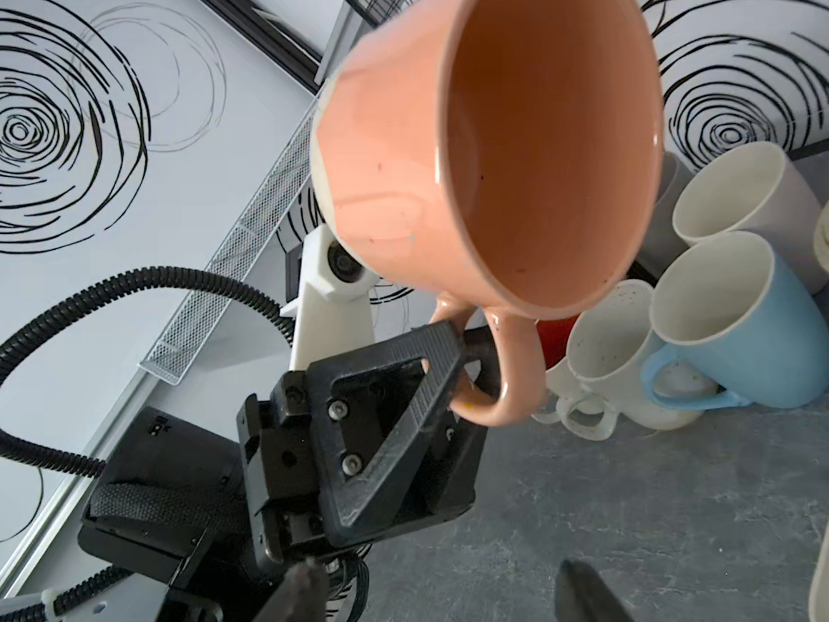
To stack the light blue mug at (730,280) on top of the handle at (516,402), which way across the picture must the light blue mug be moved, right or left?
left
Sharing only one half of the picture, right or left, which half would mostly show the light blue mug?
right
